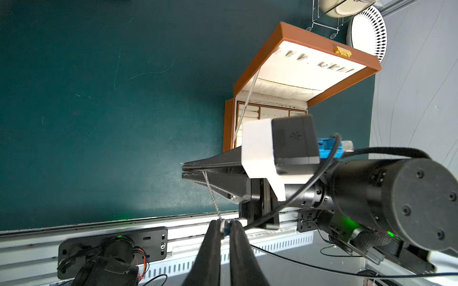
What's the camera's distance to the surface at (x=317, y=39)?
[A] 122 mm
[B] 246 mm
[B] 246 mm
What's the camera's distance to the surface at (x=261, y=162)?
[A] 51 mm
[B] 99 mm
[B] 99 mm
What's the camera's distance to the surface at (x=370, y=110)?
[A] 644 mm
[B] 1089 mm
[A] 644 mm
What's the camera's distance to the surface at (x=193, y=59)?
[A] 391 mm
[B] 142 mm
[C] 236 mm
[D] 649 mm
[A] 391 mm
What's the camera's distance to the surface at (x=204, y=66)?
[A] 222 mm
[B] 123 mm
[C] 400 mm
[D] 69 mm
[C] 400 mm
